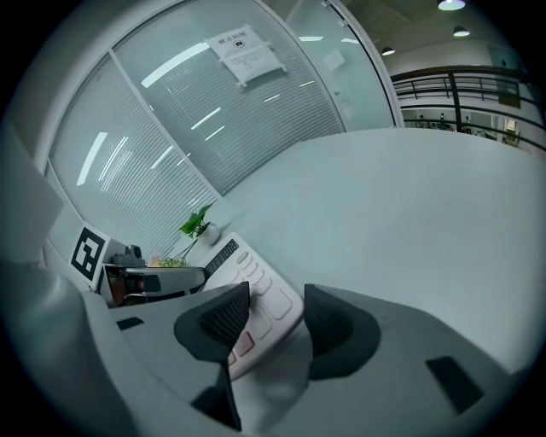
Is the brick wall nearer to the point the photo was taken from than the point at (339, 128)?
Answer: I don't see the brick wall anywhere in the frame.
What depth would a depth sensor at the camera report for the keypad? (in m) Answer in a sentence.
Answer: Its depth is about 0.115 m.
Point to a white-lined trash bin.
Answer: I can't see the white-lined trash bin here.
